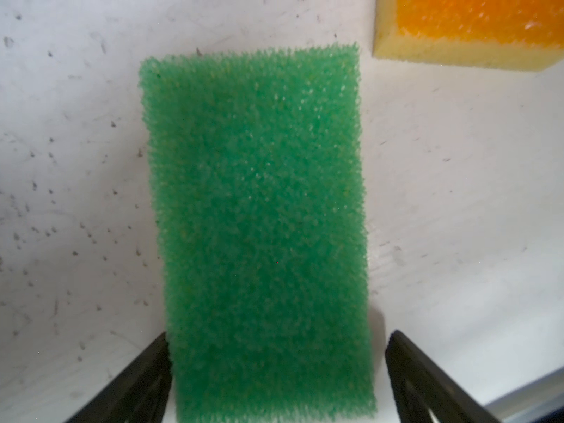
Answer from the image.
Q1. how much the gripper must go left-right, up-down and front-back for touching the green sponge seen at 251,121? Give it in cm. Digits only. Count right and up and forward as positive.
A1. [-0.9, 7.7, 1.4]

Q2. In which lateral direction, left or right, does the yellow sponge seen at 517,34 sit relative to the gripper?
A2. right

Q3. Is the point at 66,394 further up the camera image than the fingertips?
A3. no

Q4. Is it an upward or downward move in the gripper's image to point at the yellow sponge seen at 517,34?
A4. up

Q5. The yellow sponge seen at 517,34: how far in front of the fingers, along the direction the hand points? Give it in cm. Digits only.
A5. 3.1

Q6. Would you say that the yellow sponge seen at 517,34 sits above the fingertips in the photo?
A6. yes

